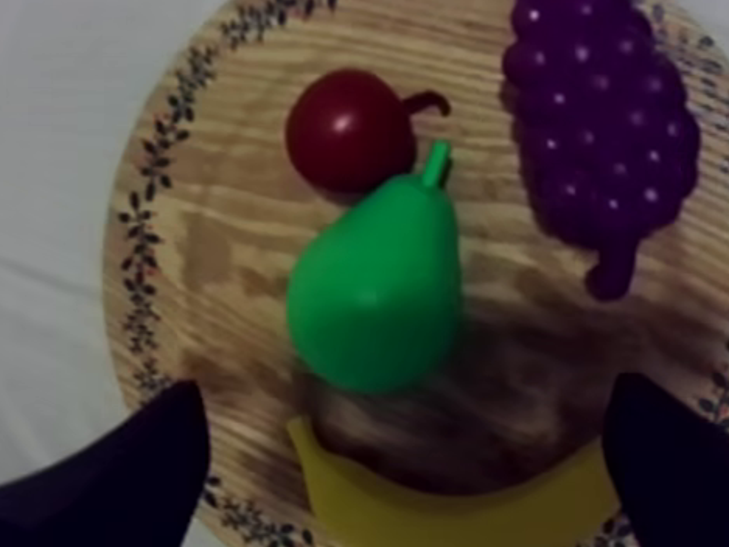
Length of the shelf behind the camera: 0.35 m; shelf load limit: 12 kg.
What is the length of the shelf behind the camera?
The shelf behind the camera is 0.35 m long.
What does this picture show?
Toy fruit lies on a round wood-patterned surface with a leafy border, seen between two dark gripper fingers.
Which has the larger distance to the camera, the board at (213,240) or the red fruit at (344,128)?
the board
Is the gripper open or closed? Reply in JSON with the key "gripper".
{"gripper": "open"}
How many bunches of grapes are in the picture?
One bunch
